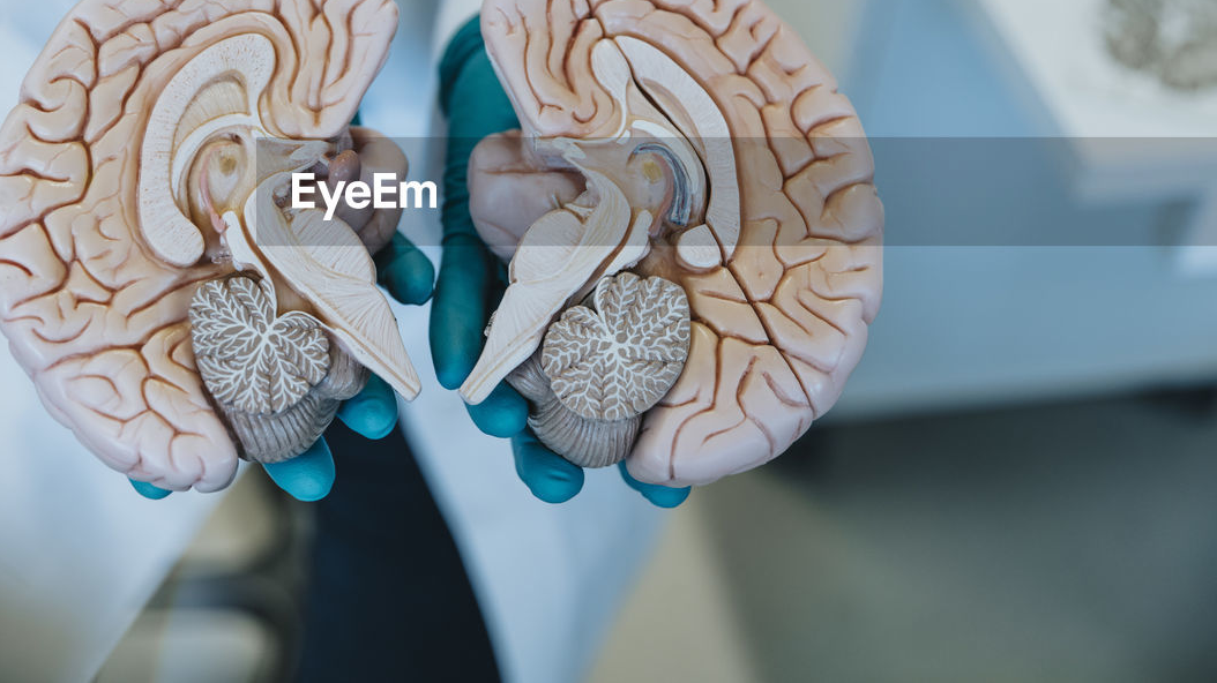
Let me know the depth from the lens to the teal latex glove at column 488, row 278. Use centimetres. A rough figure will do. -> The depth is 45 cm.
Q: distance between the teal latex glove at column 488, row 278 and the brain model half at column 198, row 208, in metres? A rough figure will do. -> Straight line: 0.09 m.
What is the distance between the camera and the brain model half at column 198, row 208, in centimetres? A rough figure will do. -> 40 cm from the camera.
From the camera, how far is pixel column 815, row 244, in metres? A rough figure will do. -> About 0.39 m from the camera.
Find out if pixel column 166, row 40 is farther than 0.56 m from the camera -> No
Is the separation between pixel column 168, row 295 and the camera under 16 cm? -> No
